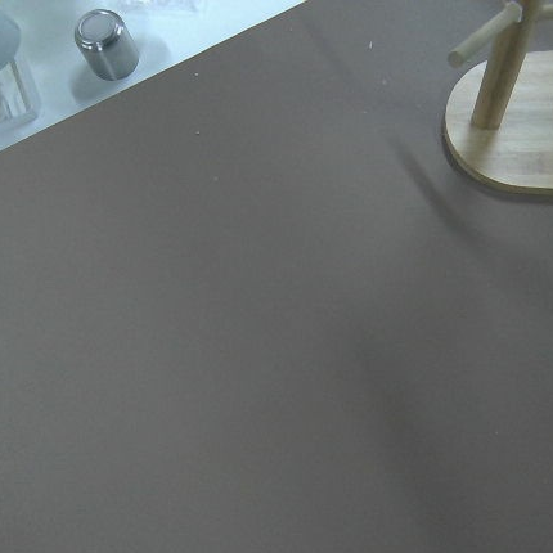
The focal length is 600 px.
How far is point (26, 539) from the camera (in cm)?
44.0
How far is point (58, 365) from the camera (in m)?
0.48
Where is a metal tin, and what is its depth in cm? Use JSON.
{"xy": [103, 39], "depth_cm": 63.8}
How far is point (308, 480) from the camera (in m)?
0.43
